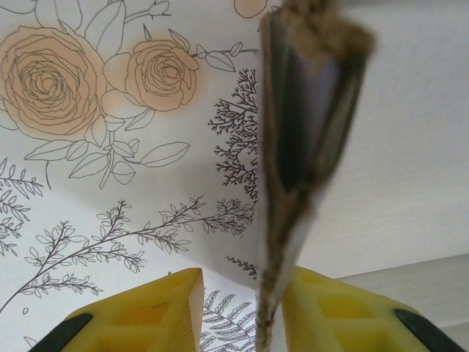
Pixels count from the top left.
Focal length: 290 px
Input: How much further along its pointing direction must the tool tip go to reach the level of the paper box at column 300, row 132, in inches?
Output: The along-axis distance from the fingertips to the paper box at column 300, row 132 works out to 1.7 inches.
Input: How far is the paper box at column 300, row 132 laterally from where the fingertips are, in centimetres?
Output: The horizontal offset in the image from the tool tip to the paper box at column 300, row 132 is 2.4 centimetres to the right.
